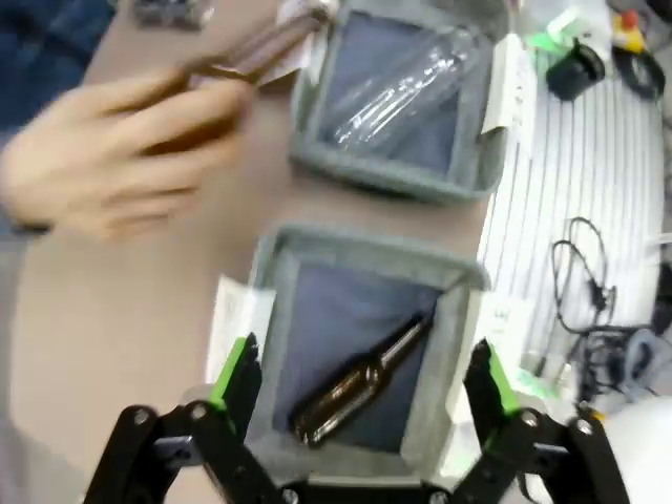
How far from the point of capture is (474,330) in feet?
1.103

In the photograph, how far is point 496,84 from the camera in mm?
379

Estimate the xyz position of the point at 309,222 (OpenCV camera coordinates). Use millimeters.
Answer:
(-31, -41, 441)

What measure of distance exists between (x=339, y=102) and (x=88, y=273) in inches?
15.45

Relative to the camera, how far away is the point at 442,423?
0.356 meters

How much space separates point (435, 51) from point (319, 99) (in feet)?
0.576

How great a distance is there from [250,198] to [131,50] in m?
0.302

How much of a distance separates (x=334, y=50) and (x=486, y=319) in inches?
14.28

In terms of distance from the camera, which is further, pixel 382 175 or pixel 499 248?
pixel 499 248

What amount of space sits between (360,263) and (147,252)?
0.262m

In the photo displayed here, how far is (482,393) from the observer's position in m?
0.122

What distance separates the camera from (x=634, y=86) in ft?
2.009

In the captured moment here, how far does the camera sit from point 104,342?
0.428 m

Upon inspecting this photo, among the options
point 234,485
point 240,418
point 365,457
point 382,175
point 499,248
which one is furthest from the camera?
point 499,248

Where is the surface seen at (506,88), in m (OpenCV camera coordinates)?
(0.188, -0.186, 0.363)

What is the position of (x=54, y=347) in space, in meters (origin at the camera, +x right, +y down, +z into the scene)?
(-0.399, 0.126, 0.424)

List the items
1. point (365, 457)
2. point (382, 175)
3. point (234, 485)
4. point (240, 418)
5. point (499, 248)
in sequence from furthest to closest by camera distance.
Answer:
point (499, 248) > point (365, 457) > point (382, 175) > point (240, 418) > point (234, 485)

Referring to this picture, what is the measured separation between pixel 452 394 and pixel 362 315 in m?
0.138

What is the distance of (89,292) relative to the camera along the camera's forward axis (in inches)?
16.88

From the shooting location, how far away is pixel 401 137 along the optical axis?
0.442 m

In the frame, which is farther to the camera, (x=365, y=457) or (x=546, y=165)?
(x=546, y=165)

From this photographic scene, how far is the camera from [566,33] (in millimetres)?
569

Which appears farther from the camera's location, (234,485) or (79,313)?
(79,313)
